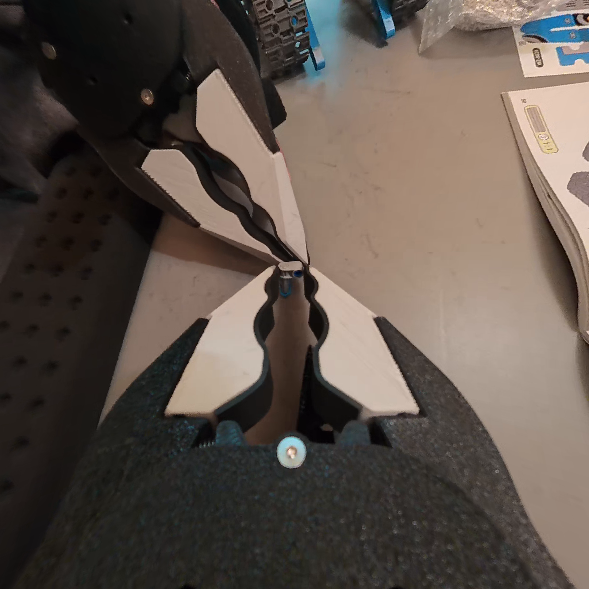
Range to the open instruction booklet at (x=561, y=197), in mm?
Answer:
152
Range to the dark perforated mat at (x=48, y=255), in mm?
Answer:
180
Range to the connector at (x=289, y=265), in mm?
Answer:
149
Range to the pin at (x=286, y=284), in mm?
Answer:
165
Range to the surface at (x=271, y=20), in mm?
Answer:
191
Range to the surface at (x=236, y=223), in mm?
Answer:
141
